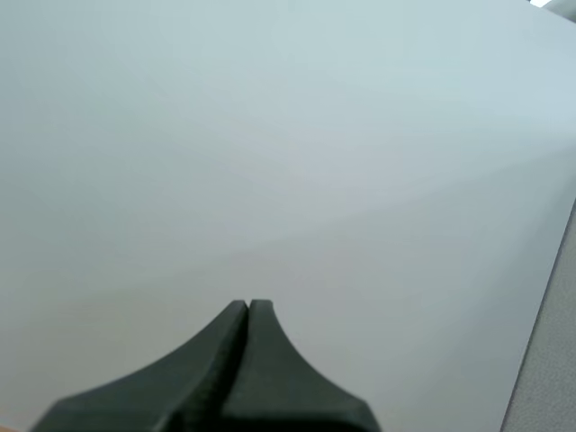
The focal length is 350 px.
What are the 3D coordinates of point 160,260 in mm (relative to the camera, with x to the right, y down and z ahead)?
(-168, 53, 451)

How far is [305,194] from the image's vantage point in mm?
477

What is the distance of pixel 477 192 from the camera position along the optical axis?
0.52 meters

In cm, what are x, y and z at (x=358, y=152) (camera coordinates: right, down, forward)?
(9.6, -9.4, 48.9)

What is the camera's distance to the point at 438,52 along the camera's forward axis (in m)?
0.52

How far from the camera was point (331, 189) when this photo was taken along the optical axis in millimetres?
483

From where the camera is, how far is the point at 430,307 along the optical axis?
50.4cm

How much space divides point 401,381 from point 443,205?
0.26 meters

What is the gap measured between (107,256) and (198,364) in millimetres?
432

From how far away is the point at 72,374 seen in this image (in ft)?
1.44

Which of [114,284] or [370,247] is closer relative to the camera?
[114,284]

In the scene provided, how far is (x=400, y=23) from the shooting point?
19.93 inches

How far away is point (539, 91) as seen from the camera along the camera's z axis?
1.787 ft

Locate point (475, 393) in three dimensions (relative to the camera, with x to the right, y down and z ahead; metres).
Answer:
(0.275, 0.258, 0.511)

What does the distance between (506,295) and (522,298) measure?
28 mm

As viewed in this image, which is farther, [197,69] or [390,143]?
[390,143]

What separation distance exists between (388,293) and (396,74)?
315 millimetres

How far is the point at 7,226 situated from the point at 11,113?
0.459ft

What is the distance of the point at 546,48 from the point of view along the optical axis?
1.799 feet

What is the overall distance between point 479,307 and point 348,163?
0.29 meters

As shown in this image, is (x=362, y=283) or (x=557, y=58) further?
(x=557, y=58)
